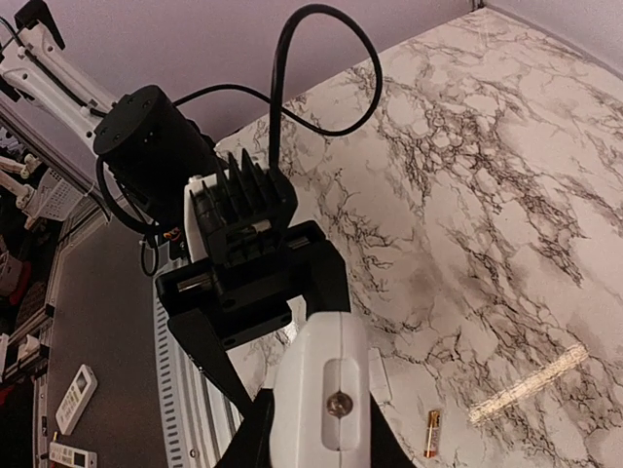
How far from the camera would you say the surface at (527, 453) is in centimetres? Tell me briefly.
Estimated at 19.9 cm.
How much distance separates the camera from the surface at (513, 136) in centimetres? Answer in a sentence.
That's 36.7 cm.
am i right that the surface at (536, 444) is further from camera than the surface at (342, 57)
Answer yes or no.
no
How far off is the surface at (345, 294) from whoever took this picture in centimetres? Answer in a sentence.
The depth is 17.5 cm.
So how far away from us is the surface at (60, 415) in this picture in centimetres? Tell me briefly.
Roughly 43.2 cm.
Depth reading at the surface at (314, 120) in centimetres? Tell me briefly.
55.4 cm from the camera.
